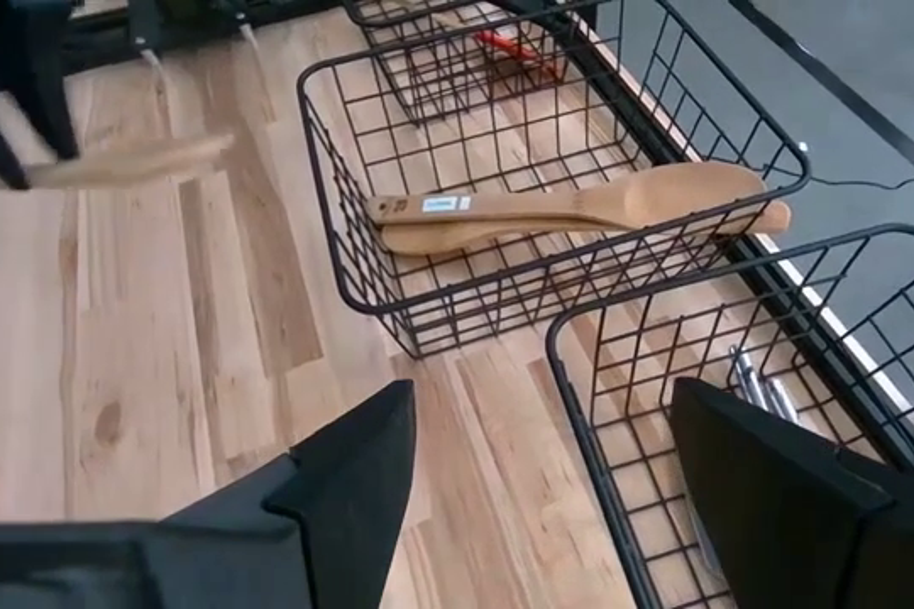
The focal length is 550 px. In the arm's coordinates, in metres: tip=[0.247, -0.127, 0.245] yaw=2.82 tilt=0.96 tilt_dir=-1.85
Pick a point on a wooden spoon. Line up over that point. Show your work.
Wooden spoon: pixel (669, 192)
Spot straight below the gripper: (546, 579)
Offset right in the image ≈ 0.093 m
Offset up in the image ≈ 0.227 m
Image right, in the arm's axes = (cos(yaw), sin(yaw)) = (cos(2.82), sin(2.82)) = (-0.949, 0.316)
Image up, in the arm's axes = (-sin(yaw), cos(yaw)) = (-0.316, -0.949)
Move = offset right · image right + offset up · image up = 0.093 · (-0.949, 0.316) + 0.227 · (-0.316, -0.949) = (-0.160, -0.186) m
Goal = tip + move = (0.247, -0.127) + (-0.160, -0.186) = (0.087, -0.313) m
Length of the move = √((-0.160)² + (-0.186)²) = 0.245 m
Lined up before moving (within 0.02 m)? 0.245 ≥ 0.02, so no
